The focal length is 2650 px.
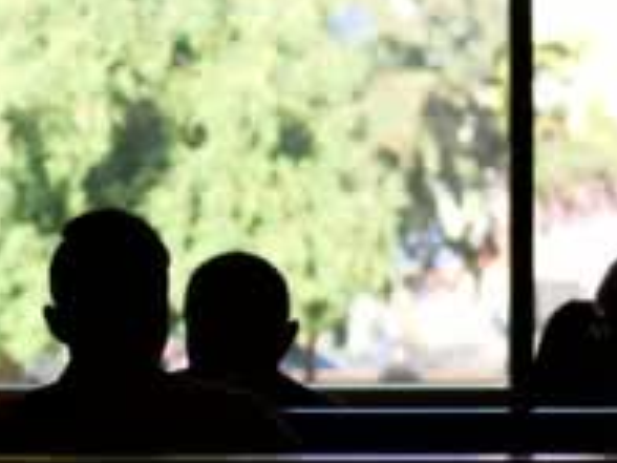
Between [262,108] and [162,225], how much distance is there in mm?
405

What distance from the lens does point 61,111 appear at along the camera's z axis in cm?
695

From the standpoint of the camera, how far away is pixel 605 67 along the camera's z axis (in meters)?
7.04

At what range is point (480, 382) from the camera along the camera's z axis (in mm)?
7001

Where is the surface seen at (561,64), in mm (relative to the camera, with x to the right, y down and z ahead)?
(663, -438, 7015)

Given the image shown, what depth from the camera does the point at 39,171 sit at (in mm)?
6959

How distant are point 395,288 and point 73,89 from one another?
989 millimetres

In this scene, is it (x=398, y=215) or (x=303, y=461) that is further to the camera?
(x=398, y=215)

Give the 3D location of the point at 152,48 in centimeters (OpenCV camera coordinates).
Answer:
(-41, -48, 692)

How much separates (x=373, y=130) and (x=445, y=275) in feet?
1.39

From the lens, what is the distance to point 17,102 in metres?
6.95

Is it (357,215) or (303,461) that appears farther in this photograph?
(357,215)

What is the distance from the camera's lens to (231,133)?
6.94 m

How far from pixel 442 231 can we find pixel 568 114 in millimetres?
452

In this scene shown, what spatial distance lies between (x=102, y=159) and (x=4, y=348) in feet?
1.85

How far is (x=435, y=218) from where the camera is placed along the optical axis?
6977 millimetres

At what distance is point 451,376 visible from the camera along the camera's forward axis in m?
6.98

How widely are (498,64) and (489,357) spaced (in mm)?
767

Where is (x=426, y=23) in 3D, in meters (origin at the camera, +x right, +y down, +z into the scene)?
(0.31, -0.54, 6.97)

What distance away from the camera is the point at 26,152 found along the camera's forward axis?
274 inches
